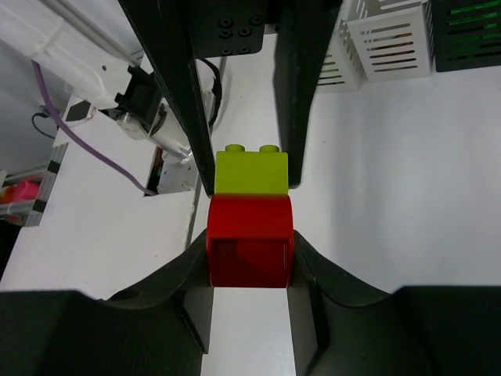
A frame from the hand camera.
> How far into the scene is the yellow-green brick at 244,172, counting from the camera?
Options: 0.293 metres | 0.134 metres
0.134 metres
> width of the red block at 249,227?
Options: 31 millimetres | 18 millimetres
31 millimetres
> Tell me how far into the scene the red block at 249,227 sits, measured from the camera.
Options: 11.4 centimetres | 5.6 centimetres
11.4 centimetres
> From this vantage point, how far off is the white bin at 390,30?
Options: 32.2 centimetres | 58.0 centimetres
32.2 centimetres
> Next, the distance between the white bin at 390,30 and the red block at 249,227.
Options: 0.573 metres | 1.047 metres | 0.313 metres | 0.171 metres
0.313 metres
